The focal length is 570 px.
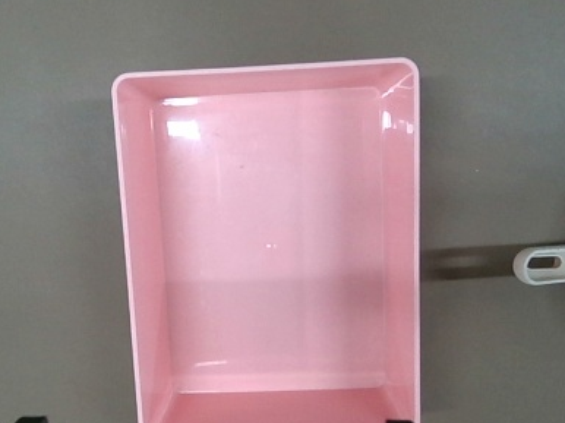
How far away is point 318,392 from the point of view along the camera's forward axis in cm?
56.7

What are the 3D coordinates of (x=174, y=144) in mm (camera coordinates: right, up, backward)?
(-103, 64, -543)

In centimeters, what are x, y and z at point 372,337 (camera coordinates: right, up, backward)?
(9.0, -12.7, -57.0)

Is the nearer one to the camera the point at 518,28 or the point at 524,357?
the point at 518,28

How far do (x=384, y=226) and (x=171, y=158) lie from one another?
0.706 feet

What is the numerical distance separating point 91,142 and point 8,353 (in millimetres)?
235

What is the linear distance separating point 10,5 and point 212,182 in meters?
0.251

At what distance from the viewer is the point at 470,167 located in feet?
1.828

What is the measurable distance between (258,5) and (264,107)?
0.093 meters

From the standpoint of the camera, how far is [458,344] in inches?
22.71

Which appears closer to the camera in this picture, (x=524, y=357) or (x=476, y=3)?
(x=476, y=3)

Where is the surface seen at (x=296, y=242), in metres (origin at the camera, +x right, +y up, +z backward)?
(0.013, -0.031, -0.557)

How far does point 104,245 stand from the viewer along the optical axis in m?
0.552

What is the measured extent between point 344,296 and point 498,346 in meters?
0.166

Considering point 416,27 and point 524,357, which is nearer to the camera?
point 416,27

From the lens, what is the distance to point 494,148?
1.825ft

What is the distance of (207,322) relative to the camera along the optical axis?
56.3 centimetres

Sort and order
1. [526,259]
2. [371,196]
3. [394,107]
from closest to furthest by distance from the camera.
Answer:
[526,259] → [394,107] → [371,196]

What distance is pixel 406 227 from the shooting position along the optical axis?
19.26 inches

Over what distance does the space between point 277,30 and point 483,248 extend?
29.0 centimetres

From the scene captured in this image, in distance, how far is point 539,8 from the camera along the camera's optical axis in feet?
1.782

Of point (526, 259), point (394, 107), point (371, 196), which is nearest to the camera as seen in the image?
point (526, 259)

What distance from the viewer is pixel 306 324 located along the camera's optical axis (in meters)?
0.566
